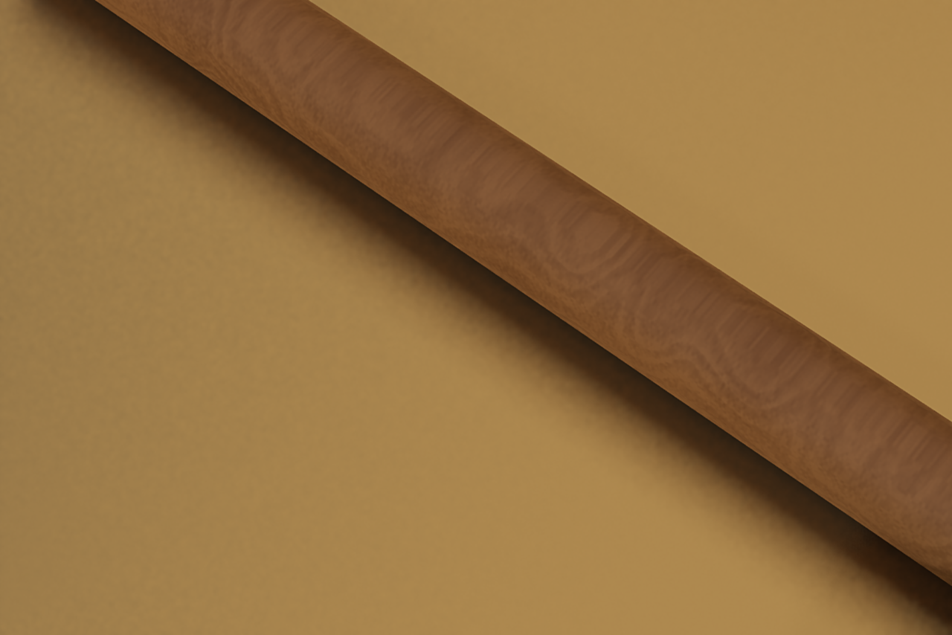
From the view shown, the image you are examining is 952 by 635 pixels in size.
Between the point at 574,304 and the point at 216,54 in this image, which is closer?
the point at 574,304

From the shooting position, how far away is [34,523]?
421mm

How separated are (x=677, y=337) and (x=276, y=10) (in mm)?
109

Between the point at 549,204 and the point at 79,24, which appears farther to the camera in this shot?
the point at 79,24

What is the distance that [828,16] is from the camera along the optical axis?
1.587 feet

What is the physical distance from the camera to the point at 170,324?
0.444 meters

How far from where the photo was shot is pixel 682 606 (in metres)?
0.412

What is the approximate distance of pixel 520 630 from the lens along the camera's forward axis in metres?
0.410

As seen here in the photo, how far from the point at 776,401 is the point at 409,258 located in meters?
0.086

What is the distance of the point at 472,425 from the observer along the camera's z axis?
0.432m

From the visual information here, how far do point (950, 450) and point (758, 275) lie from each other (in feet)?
0.214

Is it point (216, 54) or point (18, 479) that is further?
point (216, 54)

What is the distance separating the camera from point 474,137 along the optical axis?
0.436 metres

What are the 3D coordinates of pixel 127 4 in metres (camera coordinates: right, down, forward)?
(-0.073, -0.065, 0.465)

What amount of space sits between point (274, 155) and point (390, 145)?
36 mm

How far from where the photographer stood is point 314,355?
440 mm

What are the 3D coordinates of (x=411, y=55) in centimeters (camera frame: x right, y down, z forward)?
(-1.4, -5.6, 47.8)

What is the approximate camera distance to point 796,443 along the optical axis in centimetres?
40.8

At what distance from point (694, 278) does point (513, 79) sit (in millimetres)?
78

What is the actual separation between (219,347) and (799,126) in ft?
0.429

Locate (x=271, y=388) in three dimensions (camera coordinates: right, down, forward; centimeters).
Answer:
(-4.0, 1.4, 43.6)
